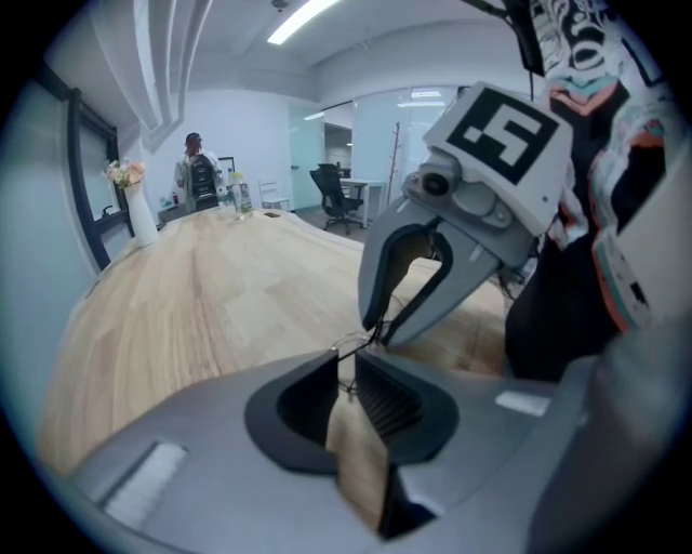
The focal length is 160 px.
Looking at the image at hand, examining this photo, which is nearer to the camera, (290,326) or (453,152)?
(453,152)

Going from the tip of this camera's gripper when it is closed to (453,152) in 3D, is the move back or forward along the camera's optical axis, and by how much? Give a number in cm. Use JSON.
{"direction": "back", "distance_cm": 3.3}

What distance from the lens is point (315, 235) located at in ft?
1.29

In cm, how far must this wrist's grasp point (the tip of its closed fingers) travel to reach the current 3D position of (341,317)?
7.5

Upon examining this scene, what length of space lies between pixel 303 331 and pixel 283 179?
3.82 metres

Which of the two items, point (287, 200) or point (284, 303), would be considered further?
point (287, 200)

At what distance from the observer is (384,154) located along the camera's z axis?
2.55 metres

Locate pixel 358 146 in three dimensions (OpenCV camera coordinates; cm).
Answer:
(19.0, -247.2, 278.4)

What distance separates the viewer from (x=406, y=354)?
0.15 metres

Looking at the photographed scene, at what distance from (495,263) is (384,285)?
0.08m

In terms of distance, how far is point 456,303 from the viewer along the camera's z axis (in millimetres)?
97

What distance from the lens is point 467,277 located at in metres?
0.10

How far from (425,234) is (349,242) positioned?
0.25 m

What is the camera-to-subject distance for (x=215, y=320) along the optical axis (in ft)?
0.54

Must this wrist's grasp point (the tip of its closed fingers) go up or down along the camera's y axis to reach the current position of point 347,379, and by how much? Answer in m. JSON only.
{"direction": "down", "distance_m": 0.040}

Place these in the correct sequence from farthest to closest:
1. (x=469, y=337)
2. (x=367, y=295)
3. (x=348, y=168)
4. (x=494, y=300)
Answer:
(x=348, y=168) → (x=494, y=300) → (x=469, y=337) → (x=367, y=295)

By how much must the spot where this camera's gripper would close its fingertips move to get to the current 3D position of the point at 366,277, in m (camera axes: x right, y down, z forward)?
(0.007, -0.048, 0.027)

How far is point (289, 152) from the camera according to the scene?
2918mm

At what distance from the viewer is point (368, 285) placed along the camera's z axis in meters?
0.13

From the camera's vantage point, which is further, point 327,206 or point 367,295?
point 327,206

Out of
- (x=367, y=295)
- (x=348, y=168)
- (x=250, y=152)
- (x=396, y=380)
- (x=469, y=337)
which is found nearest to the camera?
(x=396, y=380)

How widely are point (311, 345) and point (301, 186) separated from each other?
404.4cm

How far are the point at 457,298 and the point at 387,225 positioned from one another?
77 millimetres

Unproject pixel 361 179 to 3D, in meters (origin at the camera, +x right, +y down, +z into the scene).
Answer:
(0.251, -1.806, 2.953)

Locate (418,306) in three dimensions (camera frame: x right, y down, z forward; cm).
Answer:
(4.9, 2.5, 10.7)

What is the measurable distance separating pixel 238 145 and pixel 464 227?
3685 mm

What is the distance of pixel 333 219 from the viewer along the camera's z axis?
2.99 meters
